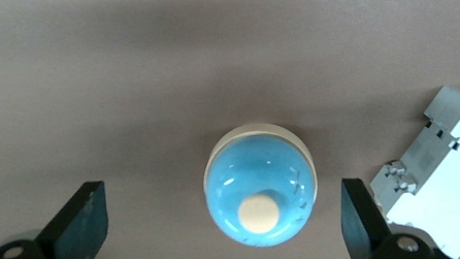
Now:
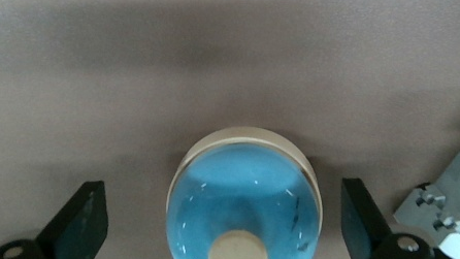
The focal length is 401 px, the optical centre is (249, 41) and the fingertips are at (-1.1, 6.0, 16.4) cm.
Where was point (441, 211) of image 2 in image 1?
[400, 178]
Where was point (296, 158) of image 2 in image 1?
[296, 144]
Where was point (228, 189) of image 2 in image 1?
[249, 168]
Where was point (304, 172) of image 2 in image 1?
[302, 154]
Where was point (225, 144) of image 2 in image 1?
[244, 137]
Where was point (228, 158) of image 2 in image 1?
[247, 147]
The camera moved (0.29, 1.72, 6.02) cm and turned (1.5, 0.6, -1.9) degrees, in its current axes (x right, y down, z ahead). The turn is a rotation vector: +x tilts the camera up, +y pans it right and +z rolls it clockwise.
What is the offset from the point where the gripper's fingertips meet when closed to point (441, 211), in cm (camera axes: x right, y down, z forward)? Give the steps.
Match in image 1: (400, 178)
Lens distortion: small
Corrected for the turn = (400, 178) rotated by (-1.5, -0.6, 1.9) degrees = (392, 194)
Disparity in x = 392 - 441 = -49 px
Pixels from centre = 392 - 249 = 143 px
Depth = (focal length * move right - pixels from centre * move ahead) / disparity = (401 * 0.29 - 143 * 6.02) / (-49) = (116.29 - 860.86) / (-49) = -744.57 / (-49) = 15.2 cm
Right of the camera = (x - centre x) * depth / focal length = (441 - 249) * 15.2 / 401 = 7.3 cm
Down from the camera = (y - centre y) * depth / focal length = (211 - 41) * 15.2 / 401 = 6.4 cm
From the fingertips = (right, down, depth) - fingertips = (7.3, 6.4, 15.2) - (-1.1, 6.0, 16.4) = (8.4, 0.4, -1.2) cm
Is that point where the fingertips would close? no
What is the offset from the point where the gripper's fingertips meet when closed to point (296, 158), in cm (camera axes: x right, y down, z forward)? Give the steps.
Match in image 1: (296, 144)
Lens distortion: small
Corrected for the turn = (296, 144) rotated by (-1.5, -0.6, 1.9) degrees = (288, 157)
Disparity in x = 288 - 296 = -8 px, too small to triangulate
Depth ~ 15.8 cm
Right of the camera = (x - centre x) * depth / focal length = (296 - 249) * 15.8 / 401 = 1.9 cm
Down from the camera = (y - centre y) * depth / focal length = (158 - 41) * 15.8 / 401 = 4.6 cm
From the fingertips = (right, down, depth) - fingertips = (1.9, 4.6, 15.8) - (-1.1, 6.0, 16.4) = (3.0, -1.4, -0.6) cm
Is that point where the fingertips would close? maybe
